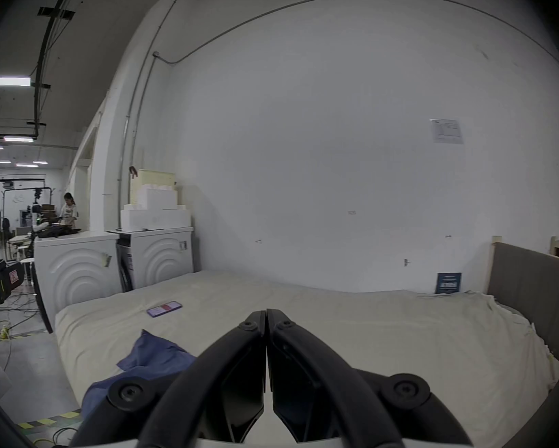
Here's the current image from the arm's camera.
what's the gap in depth from the point at (331, 330) to the point at (375, 119)
Answer: Approximately 14.2 in
the depth at the point at (143, 271)?
Answer: Approximately 42.6 in
is the point at (139, 264) behind the point at (222, 173) depth-wise
Answer: Nope
the point at (212, 358) further from lens than the point at (212, 231)
Answer: Nope
